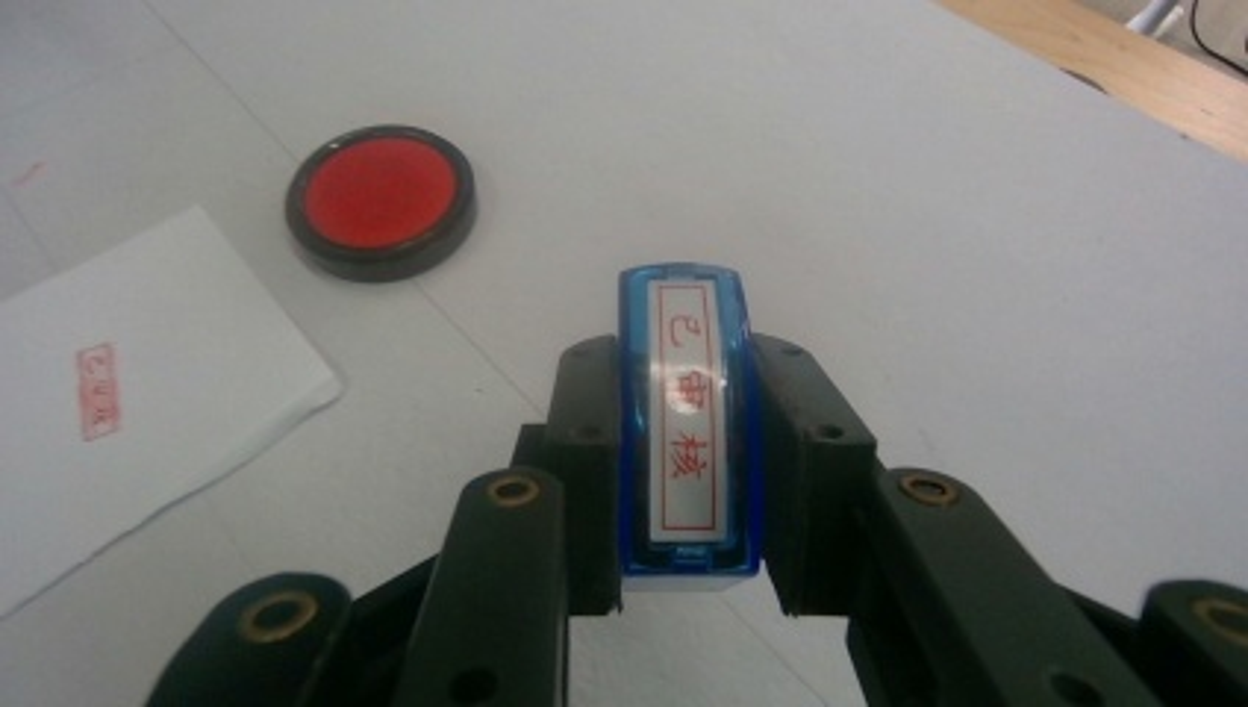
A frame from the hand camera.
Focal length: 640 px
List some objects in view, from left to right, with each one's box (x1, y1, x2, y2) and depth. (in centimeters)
1. white paper: [0, 209, 341, 616]; 21.1 cm
2. red ink pad: [286, 127, 477, 283]; 23.6 cm
3. white paper: [648, 280, 730, 542]; 11.1 cm

